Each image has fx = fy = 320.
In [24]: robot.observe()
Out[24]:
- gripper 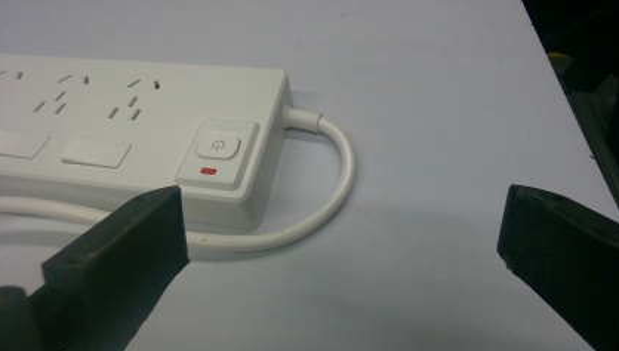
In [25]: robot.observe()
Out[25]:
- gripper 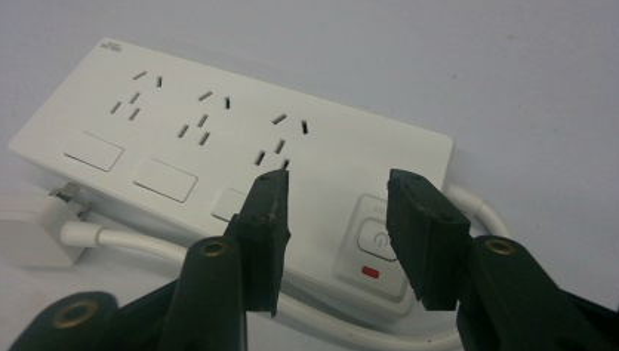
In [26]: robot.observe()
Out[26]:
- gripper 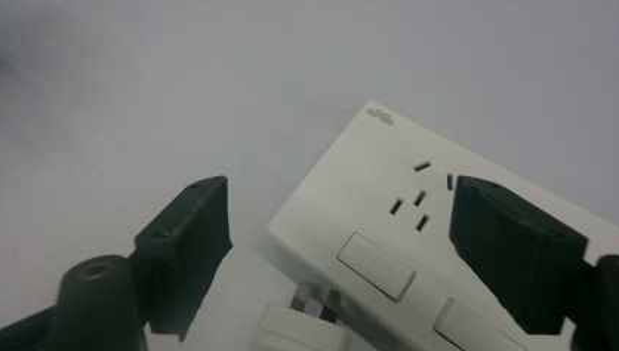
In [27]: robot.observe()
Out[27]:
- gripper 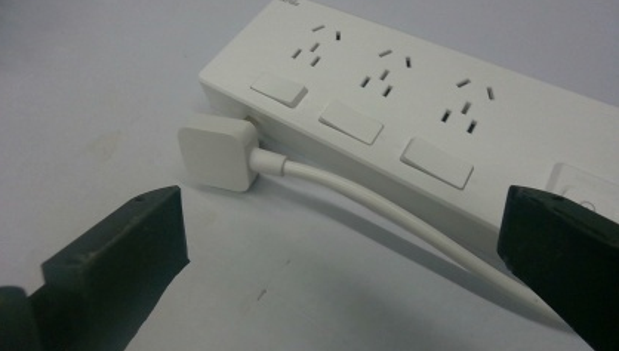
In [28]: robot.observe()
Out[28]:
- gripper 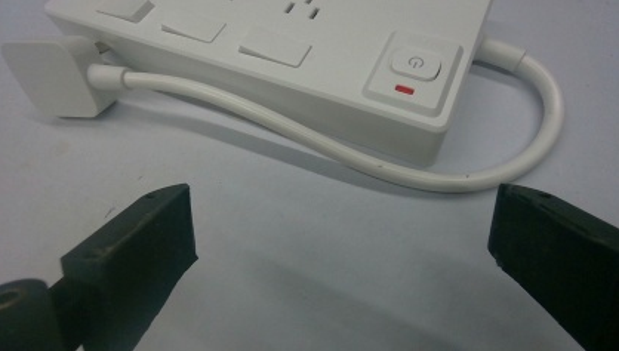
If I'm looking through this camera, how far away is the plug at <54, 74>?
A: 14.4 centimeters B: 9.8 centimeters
A
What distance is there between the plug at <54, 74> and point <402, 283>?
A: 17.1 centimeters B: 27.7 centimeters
A
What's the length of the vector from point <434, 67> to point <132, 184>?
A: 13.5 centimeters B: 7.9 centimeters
A
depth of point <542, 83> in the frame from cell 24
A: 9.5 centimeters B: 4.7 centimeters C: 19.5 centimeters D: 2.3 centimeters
C
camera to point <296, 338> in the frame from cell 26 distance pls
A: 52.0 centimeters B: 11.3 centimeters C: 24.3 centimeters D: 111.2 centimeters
B
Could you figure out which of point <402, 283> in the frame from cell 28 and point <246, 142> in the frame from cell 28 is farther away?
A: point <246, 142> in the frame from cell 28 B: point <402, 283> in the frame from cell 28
A
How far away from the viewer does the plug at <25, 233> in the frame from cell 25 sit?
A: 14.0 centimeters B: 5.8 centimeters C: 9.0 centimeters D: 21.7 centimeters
A
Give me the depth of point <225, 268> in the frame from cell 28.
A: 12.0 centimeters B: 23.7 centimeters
A
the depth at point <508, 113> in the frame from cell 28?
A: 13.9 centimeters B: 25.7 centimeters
A
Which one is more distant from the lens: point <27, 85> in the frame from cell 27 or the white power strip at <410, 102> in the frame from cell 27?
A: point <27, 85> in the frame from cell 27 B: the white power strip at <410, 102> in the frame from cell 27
A
